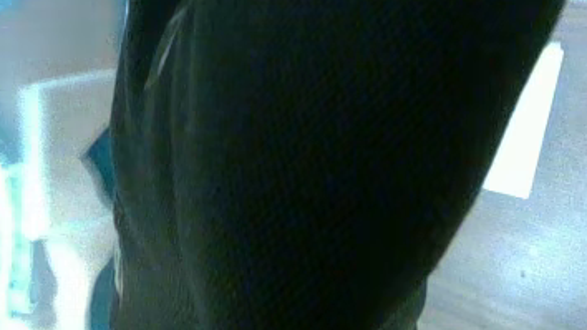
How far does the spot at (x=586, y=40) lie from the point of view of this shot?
0.248m.
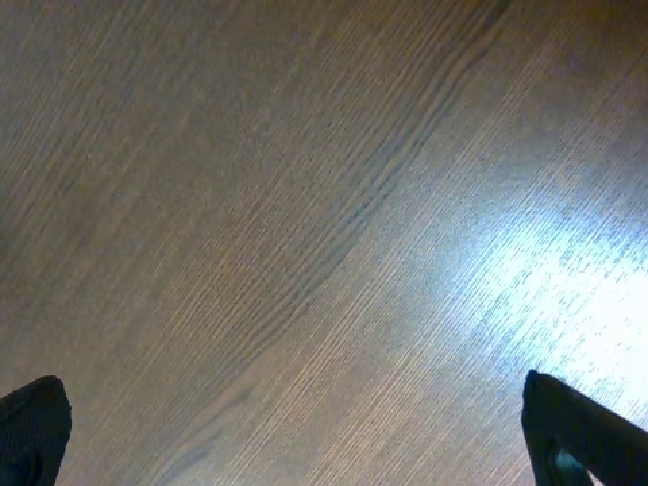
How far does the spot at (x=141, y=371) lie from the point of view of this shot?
0.281m.
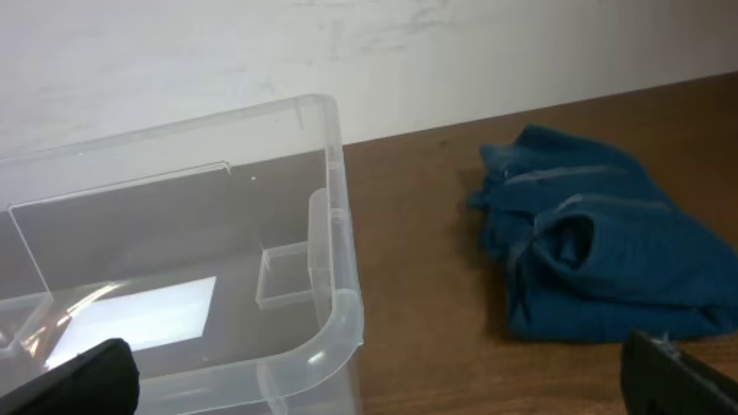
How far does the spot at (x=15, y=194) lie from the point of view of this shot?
0.387m.
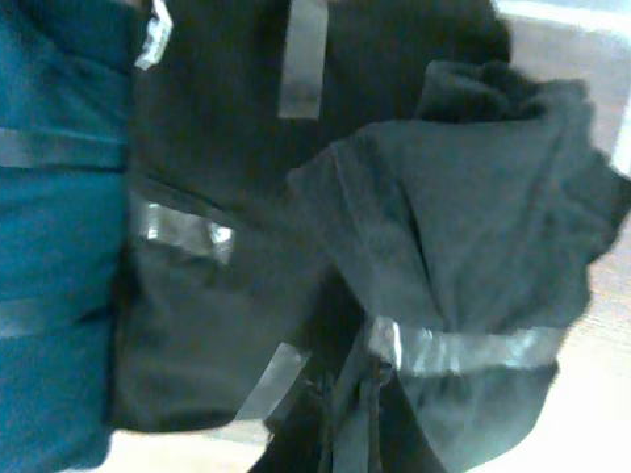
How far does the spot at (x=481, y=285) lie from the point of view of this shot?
0.133m.
